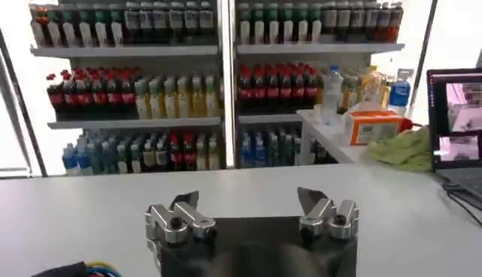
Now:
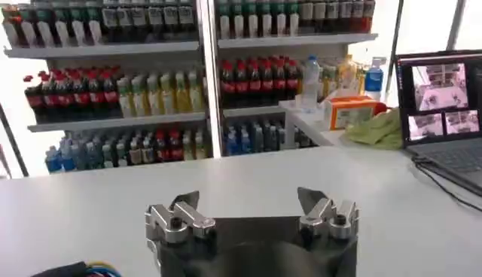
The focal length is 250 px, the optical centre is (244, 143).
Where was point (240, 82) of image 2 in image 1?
[257, 88]
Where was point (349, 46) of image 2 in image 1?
[373, 56]
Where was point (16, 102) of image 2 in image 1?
[38, 100]
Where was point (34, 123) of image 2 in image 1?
[53, 121]
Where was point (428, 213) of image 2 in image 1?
[465, 253]
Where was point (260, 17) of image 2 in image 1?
[282, 23]
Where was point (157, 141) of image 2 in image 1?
[171, 144]
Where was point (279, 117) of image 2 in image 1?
[296, 126]
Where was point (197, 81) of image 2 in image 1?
[214, 86]
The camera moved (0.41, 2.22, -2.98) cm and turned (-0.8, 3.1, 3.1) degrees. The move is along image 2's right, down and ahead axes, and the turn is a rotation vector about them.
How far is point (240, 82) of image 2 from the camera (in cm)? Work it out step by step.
Same point in image 1: (257, 88)
Lens distortion: small
With the camera's turn undone = (257, 88) rotated by (0.8, -3.1, -3.1) degrees = (240, 84)
Shift in y = 84 − 82 = 2 px, too small to triangulate
Estimated depth ≈ 133.4 cm
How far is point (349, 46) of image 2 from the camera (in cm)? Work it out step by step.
Same point in image 1: (373, 56)
Lens distortion: small
With the camera's turn undone = (373, 56) rotated by (0.8, -3.1, -3.1) degrees = (352, 48)
Shift in x = 352 − 349 = 3 px, too small to triangulate
Estimated depth ≈ 166.9 cm
